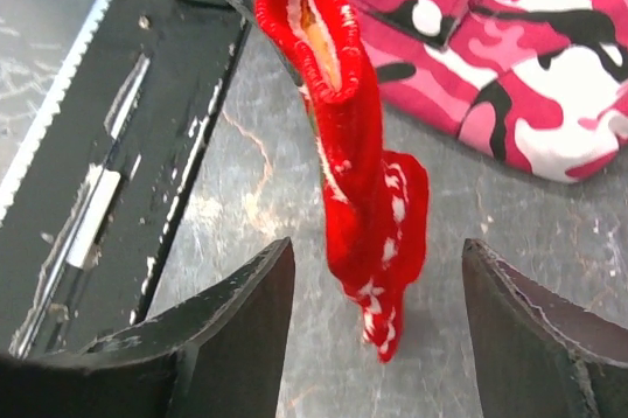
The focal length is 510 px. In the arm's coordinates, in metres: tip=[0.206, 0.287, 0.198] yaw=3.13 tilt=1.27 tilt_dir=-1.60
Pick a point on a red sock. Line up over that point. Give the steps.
Red sock: at (374, 185)
Where the gripper would land: (378, 248)
Error right in the picture ≈ -0.002 m
Error up in the picture ≈ 0.005 m
Picture right, in the arm's axes = (cos(yaw), sin(yaw)) = (cos(3.13), sin(3.13)) = (-1.000, 0.012)
Picture up, in the arm's axes = (-sin(yaw), cos(yaw)) = (-0.012, -1.000)
Move = error right · picture right + error up · picture up = -0.002 · (-1.000, 0.012) + 0.005 · (-0.012, -1.000) = (0.002, -0.005) m
New position = tip + move = (0.206, 0.287) + (0.002, -0.005) = (0.208, 0.282) m
Length of the move = √(0.002² + (-0.005)²) = 0.005 m
Lined up before moving (within 0.02 m)? 0.005 < 0.02, so yes
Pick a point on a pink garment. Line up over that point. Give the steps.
Pink garment: at (525, 4)
Where the gripper would land: (378, 248)
Error right in the picture ≈ 0.115 m
Error up in the picture ≈ 0.233 m
Picture right, in the arm's axes = (cos(yaw), sin(yaw)) = (cos(3.13), sin(3.13)) = (-1.000, 0.012)
Picture up, in the arm's axes = (-sin(yaw), cos(yaw)) = (-0.012, -1.000)
Move = error right · picture right + error up · picture up = 0.115 · (-1.000, 0.012) + 0.233 · (-0.012, -1.000) = (-0.118, -0.232) m
New position = tip + move = (0.206, 0.287) + (-0.118, -0.232) = (0.088, 0.055) m
Length of the move = √((-0.118)² + (-0.232)²) = 0.260 m
Lined up before moving (within 0.02 m)? 0.260 ≥ 0.02, so no
